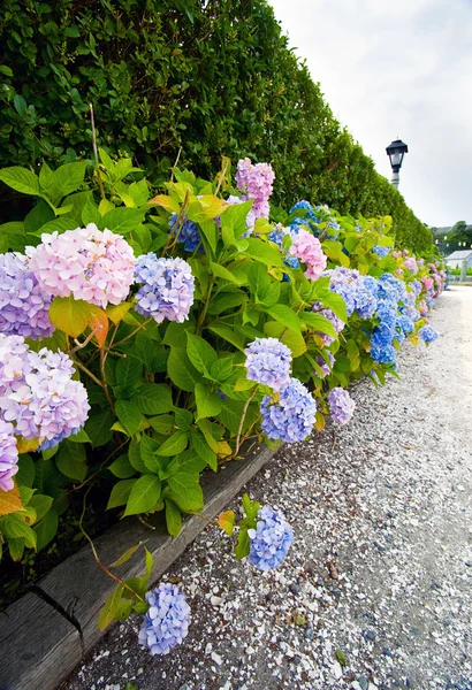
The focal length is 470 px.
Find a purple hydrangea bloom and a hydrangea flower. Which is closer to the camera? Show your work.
Purple hydrangea bloom: at (164, 288), depth ≈ 98.0 cm
Hydrangea flower: at (84, 265), depth ≈ 80.0 cm
Comparison: 80.0 < 98.0
Closer to the camera: hydrangea flower
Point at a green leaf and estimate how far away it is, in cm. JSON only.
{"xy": [111, 607], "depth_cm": 98.9}
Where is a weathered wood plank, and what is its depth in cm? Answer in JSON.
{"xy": [128, 533], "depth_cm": 127.8}
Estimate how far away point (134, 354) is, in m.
1.22
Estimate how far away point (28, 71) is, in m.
1.41
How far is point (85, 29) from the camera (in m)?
1.52
